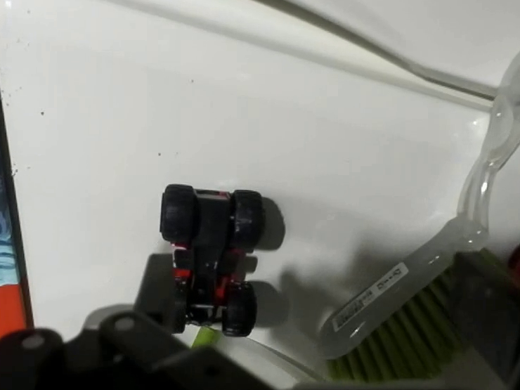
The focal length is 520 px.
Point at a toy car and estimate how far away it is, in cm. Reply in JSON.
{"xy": [212, 219], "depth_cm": 26.0}
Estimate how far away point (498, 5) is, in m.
0.30
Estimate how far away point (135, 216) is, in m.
0.31
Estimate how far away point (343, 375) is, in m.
0.32
